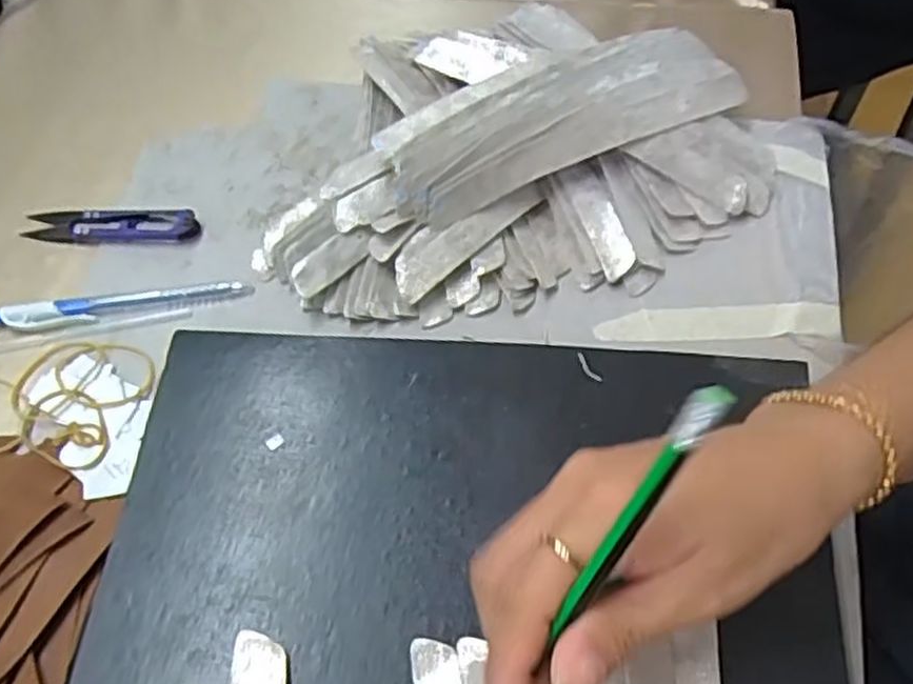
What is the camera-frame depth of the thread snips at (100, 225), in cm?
43.9
